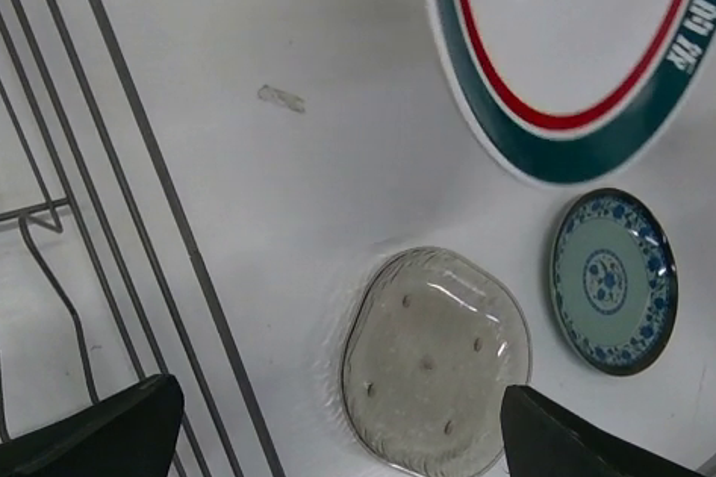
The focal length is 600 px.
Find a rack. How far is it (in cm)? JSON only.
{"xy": [87, 214], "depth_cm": 30.0}
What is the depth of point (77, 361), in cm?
29.4
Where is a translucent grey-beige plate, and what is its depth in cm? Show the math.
Position in the image: (438, 344)
Edges: (398, 467), (471, 264)
Span in the image = √((471 − 398)² + (467 − 264)²) = 216 px
Real span ≈ 14.9 cm
Depth = focal length × real span / span in the image = 600 × 14.9 / 216 = 41.4 cm
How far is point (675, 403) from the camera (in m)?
0.525
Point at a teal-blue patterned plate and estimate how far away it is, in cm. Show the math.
Position in the image: (612, 261)
Edges: (613, 190), (613, 374)
Span in the image = 374 − 190 = 184 px
Real span ≈ 15.0 cm
Depth = focal length × real span / span in the image = 600 × 15.0 / 184 = 48.9 cm
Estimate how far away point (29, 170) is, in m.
0.289
